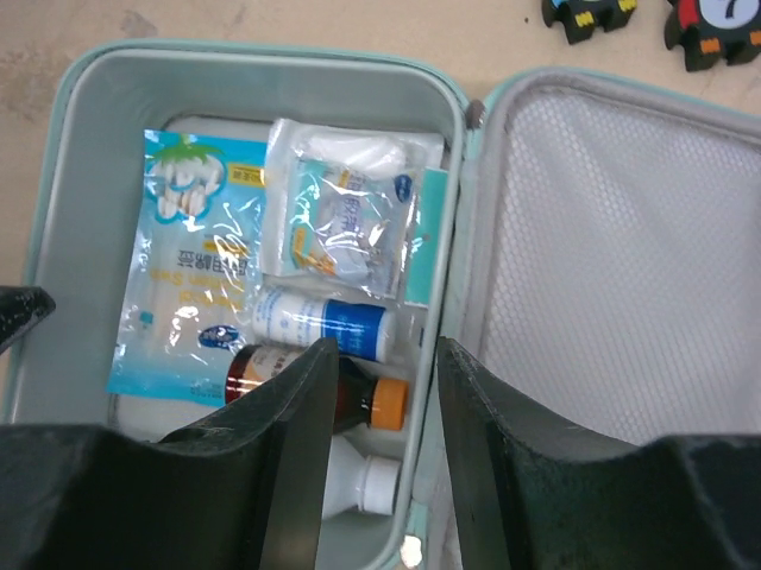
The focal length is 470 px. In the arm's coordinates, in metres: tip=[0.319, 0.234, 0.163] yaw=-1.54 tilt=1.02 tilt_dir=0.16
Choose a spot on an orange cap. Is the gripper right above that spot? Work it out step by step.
Orange cap: pixel (389, 397)
Where the gripper would land: (417, 350)
Gap right in the picture ~ -0.020 m
Gap up in the picture ~ -0.025 m
Picture right, in the arm's axes = (cos(yaw), sin(yaw)) = (cos(-1.54), sin(-1.54)) = (0.031, -1.000)
Picture up, in the arm's axes = (-sin(yaw), cos(yaw)) = (1.000, 0.031)
Move = gap right * picture right + gap up * picture up = -0.020 * (0.031, -1.000) + (-0.025) * (1.000, 0.031) = (-0.026, 0.019) m
New position = tip + move = (0.319, 0.234) + (-0.026, 0.019) = (0.293, 0.253) m
Distance to move = sqrt((-0.026)**2 + 0.019**2) = 0.032 m
Lined up (within 0.02 m)? 0.032 >= 0.02, so no
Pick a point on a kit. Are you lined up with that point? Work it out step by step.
Kit: pixel (590, 178)
Where the gripper would land: (417, 350)
Gap right in the picture ~ 0.078 m
Gap up in the picture ~ 0.077 m
Picture right, in the arm's axes = (cos(yaw), sin(yaw)) = (cos(-1.54), sin(-1.54)) = (0.031, -1.000)
Picture up, in the arm's axes = (-sin(yaw), cos(yaw)) = (1.000, 0.031)
Move = gap right * picture right + gap up * picture up = 0.078 * (0.031, -1.000) + 0.077 * (1.000, 0.031) = (0.079, -0.076) m
New position = tip + move = (0.319, 0.234) + (0.079, -0.076) = (0.398, 0.158) m
Distance to move = sqrt(0.079**2 + (-0.076)**2) = 0.110 m
Lined up (within 0.02 m)? 0.110 >= 0.02, so no
